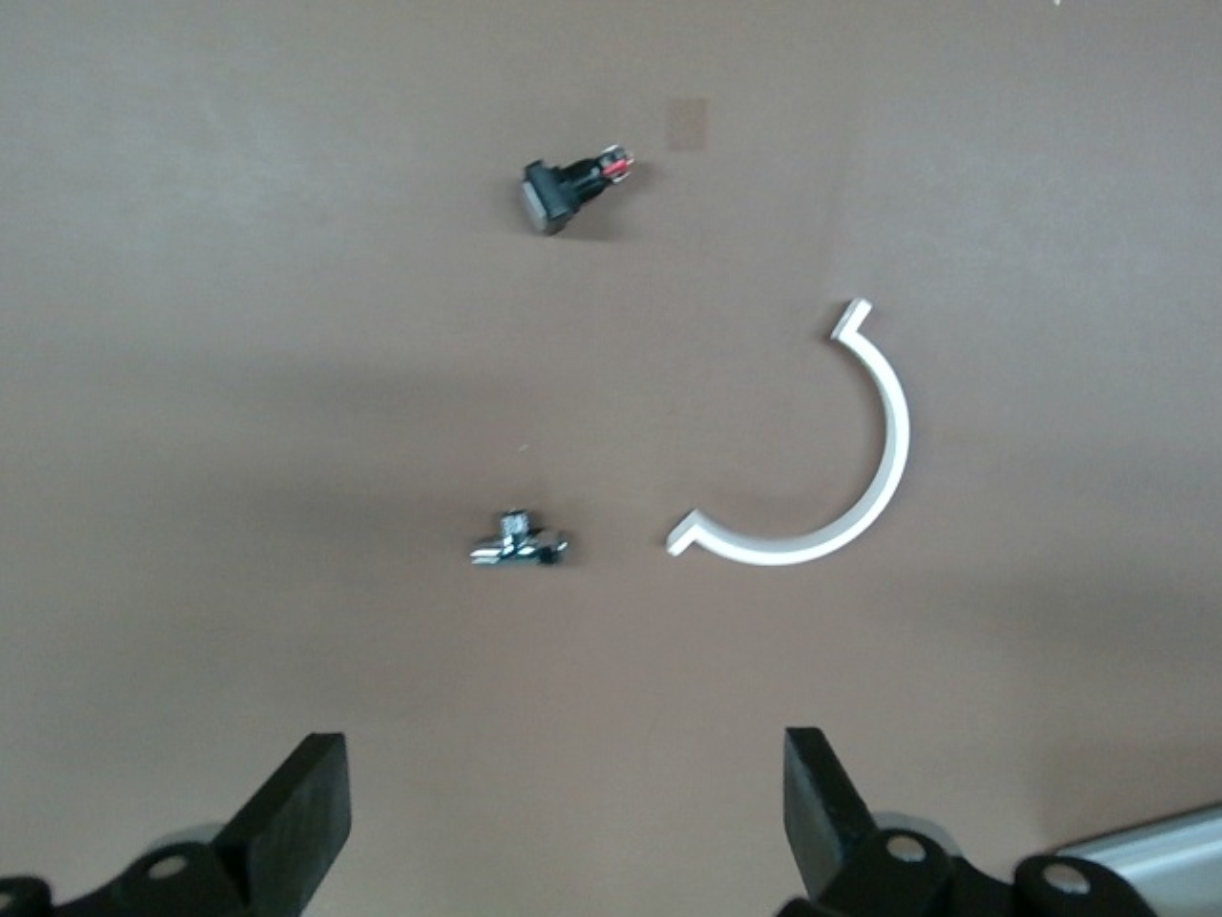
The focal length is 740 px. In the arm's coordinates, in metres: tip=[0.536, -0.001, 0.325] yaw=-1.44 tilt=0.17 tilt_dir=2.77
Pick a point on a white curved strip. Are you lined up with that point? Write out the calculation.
White curved strip: at (697, 530)
Spot straight below the gripper: (643, 441)
Error right in the picture ≈ 0.036 m
Error up in the picture ≈ -0.056 m
Picture right, in the arm's axes = (cos(yaw), sin(yaw)) = (cos(-1.44), sin(-1.44)) = (0.130, -0.991)
Picture up, in the arm's axes = (-sin(yaw), cos(yaw)) = (0.991, 0.130)
Move = error right * picture right + error up * picture up = 0.036 * (0.130, -0.991) + (-0.056) * (0.991, 0.130) = (-0.051, -0.043) m
Goal = tip + move = (0.536, -0.001) + (-0.051, -0.043) = (0.485, -0.044) m
Length of the move = sqrt((-0.051)^2 + (-0.043)^2) = 0.067 m
Lined up (within 0.02 m)? 0.067 >= 0.02, so no
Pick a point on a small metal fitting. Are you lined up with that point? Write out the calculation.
Small metal fitting: at (520, 543)
Spot straight below the gripper: (643, 441)
Error right in the picture ≈ -0.081 m
Error up in the picture ≈ -0.066 m
Picture right, in the arm's axes = (cos(yaw), sin(yaw)) = (cos(-1.44), sin(-1.44)) = (0.130, -0.991)
Picture up, in the arm's axes = (-sin(yaw), cos(yaw)) = (0.991, 0.130)
Move = error right * picture right + error up * picture up = -0.081 * (0.130, -0.991) + (-0.066) * (0.991, 0.130) = (-0.076, 0.072) m
Goal = tip + move = (0.536, -0.001) + (-0.076, 0.072) = (0.460, 0.071) m
Length of the move = sqrt((-0.076)^2 + 0.072^2) = 0.105 m
Lined up (within 0.02 m)? 0.105 >= 0.02, so no
